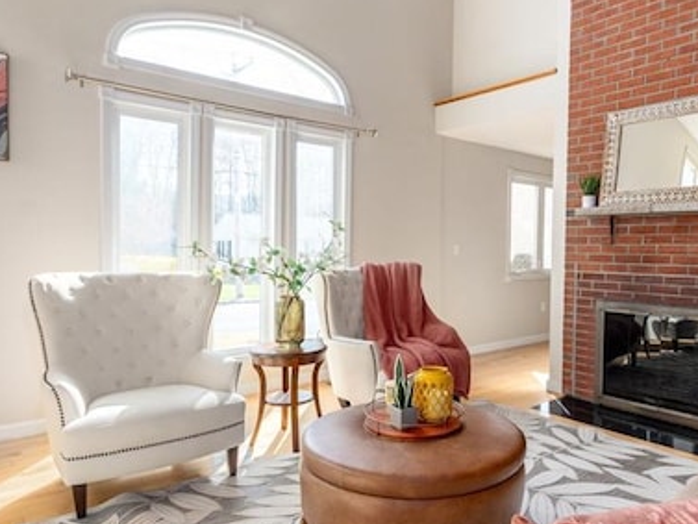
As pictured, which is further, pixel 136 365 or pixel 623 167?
pixel 623 167

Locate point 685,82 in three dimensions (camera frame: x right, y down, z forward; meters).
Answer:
(2.15, -1.15, 3.39)

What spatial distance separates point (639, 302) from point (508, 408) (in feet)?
3.76

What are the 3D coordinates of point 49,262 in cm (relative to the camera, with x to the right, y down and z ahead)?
(-175, 0, 355)

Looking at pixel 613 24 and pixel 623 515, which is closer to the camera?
pixel 623 515

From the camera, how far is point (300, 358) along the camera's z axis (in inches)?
122

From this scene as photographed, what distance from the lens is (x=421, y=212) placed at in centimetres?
528

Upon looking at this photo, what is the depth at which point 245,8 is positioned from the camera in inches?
168

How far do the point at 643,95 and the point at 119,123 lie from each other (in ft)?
11.3

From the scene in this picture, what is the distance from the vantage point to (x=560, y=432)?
3249 mm

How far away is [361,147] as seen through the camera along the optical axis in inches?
191

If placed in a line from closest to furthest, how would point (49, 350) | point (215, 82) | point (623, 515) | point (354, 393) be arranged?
point (623, 515), point (49, 350), point (354, 393), point (215, 82)

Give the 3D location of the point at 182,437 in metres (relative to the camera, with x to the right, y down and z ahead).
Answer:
(-0.70, 0.76, 2.51)

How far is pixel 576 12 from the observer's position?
4.03 m

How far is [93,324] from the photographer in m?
2.86

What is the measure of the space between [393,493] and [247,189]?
305 centimetres

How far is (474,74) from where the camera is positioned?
211 inches

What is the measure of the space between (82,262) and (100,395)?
1171mm

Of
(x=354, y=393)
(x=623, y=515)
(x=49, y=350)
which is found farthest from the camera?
(x=354, y=393)

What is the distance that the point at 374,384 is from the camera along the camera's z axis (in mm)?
3274

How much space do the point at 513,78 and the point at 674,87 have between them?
1.72 metres

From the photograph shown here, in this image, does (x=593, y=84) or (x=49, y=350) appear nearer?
(x=49, y=350)

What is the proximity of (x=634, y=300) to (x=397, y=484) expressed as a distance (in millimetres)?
2718
